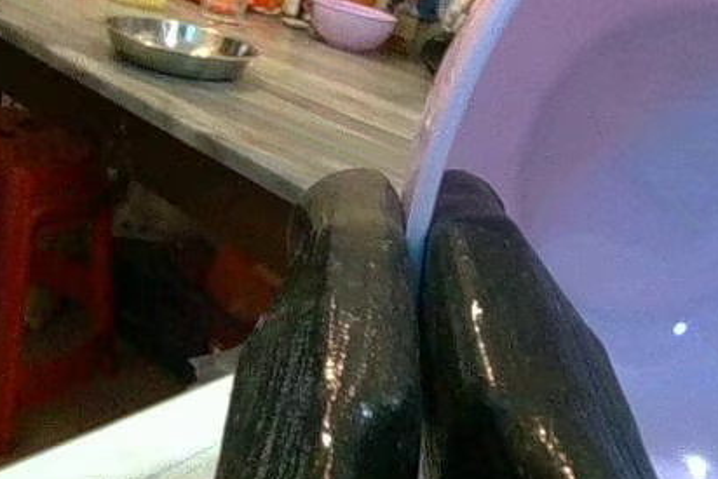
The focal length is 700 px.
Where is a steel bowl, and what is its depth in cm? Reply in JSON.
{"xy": [211, 60], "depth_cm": 67.2}
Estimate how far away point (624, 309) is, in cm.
13.7
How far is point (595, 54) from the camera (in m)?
0.117
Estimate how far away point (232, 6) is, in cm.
98.9
